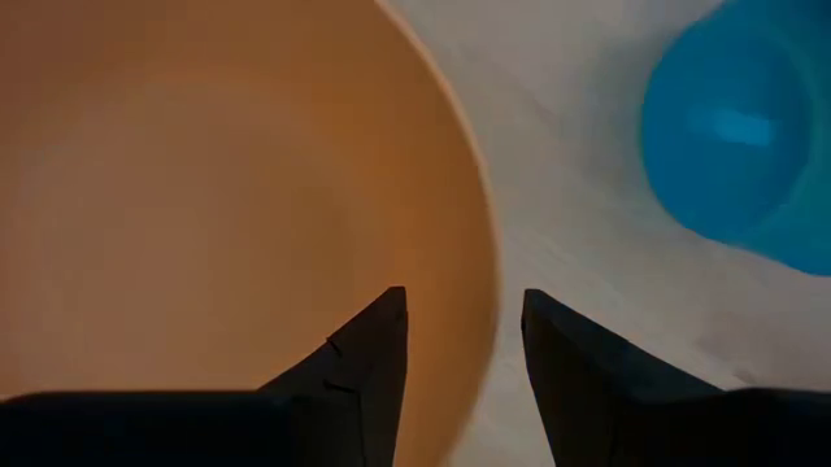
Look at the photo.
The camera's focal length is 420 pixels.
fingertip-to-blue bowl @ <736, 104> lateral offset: Right: 0.132 m.
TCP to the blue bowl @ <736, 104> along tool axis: 0.099 m.
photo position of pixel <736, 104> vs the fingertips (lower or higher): Higher.
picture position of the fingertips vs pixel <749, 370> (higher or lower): Higher.
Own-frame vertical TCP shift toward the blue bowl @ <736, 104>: Up.
